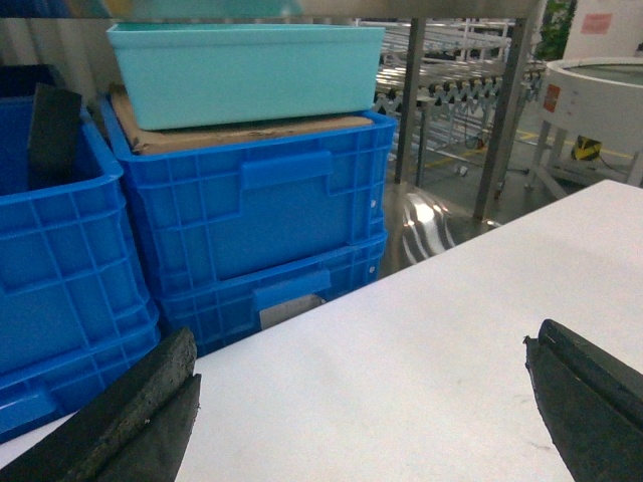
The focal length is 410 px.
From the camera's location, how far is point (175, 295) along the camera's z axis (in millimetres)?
444

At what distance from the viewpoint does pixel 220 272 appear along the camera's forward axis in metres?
0.47

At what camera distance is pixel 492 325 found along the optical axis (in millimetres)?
486

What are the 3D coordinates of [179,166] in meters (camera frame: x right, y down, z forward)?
(-0.143, -0.080, 0.388)

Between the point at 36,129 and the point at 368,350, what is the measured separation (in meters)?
0.44

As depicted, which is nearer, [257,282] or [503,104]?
[257,282]

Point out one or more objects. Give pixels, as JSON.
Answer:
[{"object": "white round machine", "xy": [603, 90]}]

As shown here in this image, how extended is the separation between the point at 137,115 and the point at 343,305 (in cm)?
32.4

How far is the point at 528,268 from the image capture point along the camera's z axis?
1.967 ft

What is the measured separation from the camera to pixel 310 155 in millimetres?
447

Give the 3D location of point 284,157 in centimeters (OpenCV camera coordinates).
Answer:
(-4.8, -9.9, 43.6)

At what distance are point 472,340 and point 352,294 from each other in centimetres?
16.0

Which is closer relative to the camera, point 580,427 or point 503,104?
point 580,427

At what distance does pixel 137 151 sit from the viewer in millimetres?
396

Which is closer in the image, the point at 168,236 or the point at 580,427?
the point at 580,427

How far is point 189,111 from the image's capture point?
456 millimetres

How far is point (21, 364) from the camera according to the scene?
35.2 centimetres

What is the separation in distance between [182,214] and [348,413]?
0.26 meters
